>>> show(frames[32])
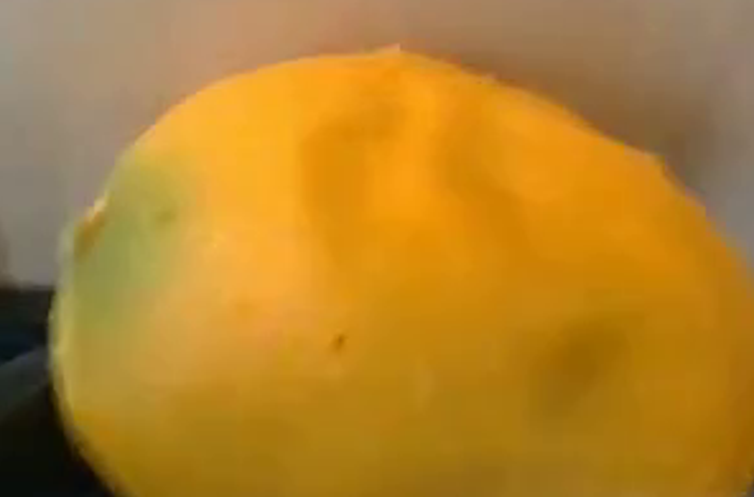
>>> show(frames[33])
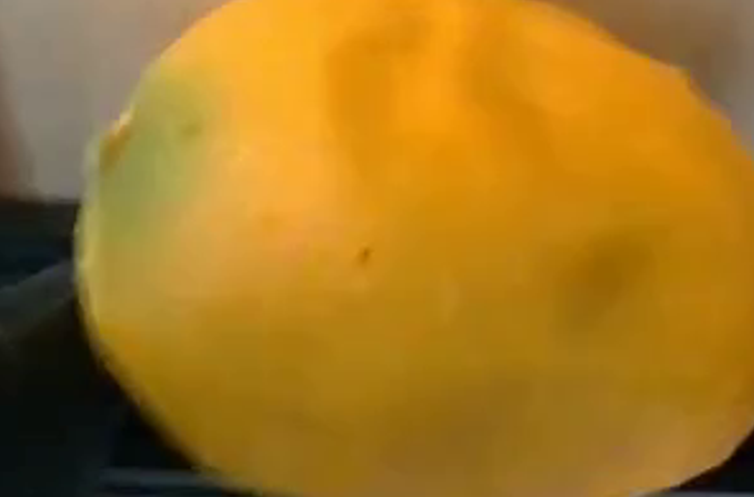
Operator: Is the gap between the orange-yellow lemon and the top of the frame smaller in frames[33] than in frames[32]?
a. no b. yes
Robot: b.
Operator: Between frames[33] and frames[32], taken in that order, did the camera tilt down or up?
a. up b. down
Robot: a.
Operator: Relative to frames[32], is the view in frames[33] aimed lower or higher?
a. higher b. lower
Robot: b.
